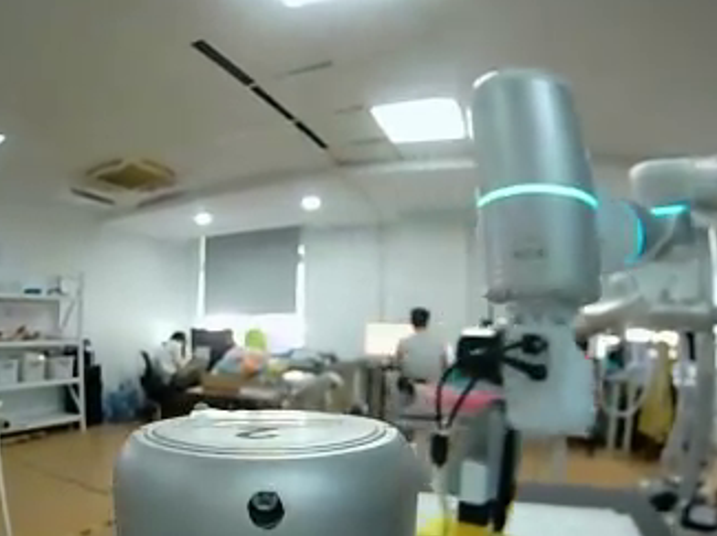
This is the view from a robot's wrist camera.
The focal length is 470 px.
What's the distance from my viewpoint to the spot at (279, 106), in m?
About 3.16 metres.
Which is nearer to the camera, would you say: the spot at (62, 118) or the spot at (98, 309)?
The spot at (62, 118).
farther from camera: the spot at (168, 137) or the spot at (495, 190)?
The spot at (168, 137).
